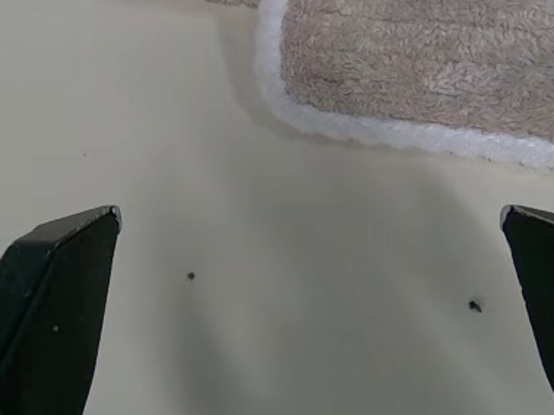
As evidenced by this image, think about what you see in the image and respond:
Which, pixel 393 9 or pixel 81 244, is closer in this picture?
pixel 81 244

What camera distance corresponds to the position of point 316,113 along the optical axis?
18.6cm

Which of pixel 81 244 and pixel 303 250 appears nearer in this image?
pixel 81 244

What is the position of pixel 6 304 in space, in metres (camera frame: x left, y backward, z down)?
(0.031, -0.066, 0.011)

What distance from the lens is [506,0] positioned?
18.6 centimetres

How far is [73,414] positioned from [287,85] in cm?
13.6

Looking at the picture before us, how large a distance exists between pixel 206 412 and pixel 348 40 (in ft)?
0.411

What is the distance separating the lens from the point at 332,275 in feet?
0.558

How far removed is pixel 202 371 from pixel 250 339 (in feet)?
0.054

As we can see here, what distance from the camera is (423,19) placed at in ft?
0.621

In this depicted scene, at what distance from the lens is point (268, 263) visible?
0.174 metres

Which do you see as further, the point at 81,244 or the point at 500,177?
the point at 500,177

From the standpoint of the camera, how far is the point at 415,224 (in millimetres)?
171

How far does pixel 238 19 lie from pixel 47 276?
0.507 ft

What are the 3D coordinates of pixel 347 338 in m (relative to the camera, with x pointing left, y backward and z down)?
(-0.019, -0.163, 0.037)

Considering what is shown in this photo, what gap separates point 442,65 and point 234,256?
0.089 m

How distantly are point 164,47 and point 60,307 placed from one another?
15.1 cm

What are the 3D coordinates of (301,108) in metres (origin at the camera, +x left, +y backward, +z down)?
(-0.008, -0.188, -0.032)

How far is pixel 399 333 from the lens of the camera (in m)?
0.161

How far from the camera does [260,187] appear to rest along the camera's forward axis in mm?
182

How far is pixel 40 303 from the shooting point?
0.222 ft
